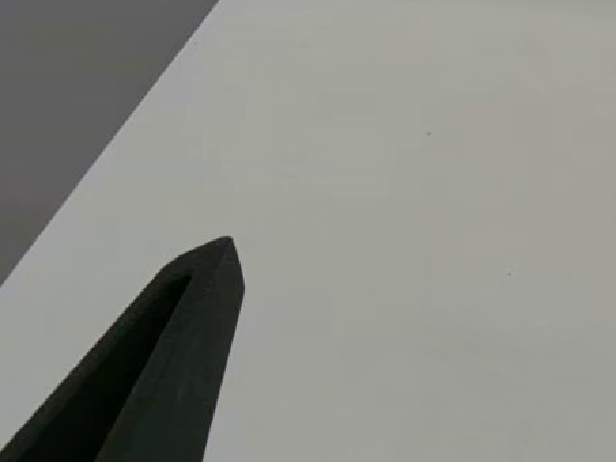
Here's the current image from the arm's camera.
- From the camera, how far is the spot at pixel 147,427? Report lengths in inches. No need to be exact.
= 4
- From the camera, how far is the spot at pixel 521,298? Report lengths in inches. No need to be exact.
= 16
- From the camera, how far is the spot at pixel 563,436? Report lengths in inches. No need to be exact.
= 13
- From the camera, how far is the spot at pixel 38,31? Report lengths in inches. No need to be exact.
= 33
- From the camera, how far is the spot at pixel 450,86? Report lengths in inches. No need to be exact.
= 22
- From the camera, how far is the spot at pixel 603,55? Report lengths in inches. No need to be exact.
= 24
